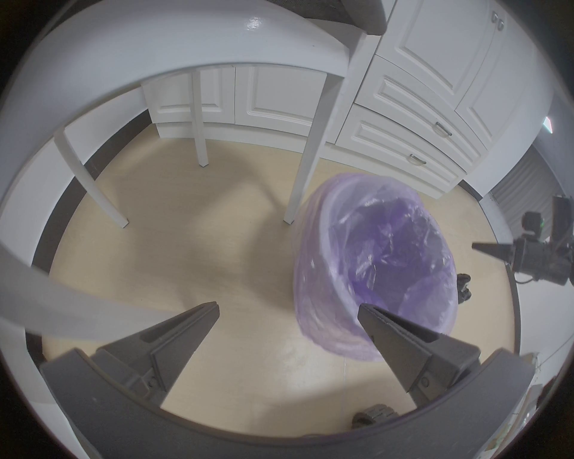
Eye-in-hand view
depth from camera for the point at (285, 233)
413 mm.
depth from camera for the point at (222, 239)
371 mm.
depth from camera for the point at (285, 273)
357 mm.
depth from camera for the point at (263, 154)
575 mm.
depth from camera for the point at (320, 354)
274 mm.
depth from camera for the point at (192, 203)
405 mm.
